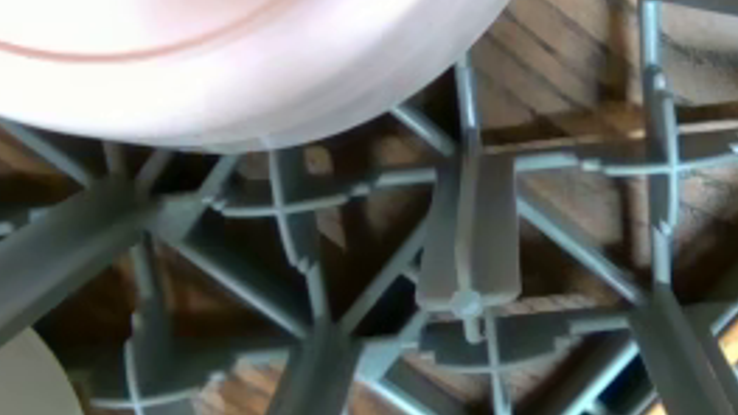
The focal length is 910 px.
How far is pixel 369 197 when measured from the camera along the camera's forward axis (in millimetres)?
201

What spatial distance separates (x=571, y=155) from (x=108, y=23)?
0.329 feet

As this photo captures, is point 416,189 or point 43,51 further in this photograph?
point 416,189

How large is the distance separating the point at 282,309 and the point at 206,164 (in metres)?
0.035

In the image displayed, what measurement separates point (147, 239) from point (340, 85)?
9.6cm

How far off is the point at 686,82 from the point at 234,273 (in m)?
0.106

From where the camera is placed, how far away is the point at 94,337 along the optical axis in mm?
217

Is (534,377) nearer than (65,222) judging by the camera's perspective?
No

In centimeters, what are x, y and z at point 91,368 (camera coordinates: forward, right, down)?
(20.6, -6.1, 3.6)

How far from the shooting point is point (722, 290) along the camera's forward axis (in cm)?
19.5

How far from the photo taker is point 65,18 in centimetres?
11.1

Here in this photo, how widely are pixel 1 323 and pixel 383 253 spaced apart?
8.9cm

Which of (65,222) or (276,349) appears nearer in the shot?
(65,222)

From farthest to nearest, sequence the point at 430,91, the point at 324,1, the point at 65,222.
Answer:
the point at 430,91 → the point at 65,222 → the point at 324,1

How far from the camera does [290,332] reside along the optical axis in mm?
204

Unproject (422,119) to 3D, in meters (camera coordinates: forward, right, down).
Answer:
(0.188, 0.011, -0.018)

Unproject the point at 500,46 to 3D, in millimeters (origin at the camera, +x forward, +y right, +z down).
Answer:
(193, 28, -33)

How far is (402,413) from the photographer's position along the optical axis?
0.216 metres

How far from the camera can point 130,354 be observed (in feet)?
0.627

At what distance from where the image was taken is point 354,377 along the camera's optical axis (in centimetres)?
20.4

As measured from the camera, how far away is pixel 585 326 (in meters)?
0.192

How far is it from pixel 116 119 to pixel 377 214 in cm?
9.3

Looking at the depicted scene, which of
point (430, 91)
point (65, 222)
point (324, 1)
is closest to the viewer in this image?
point (324, 1)
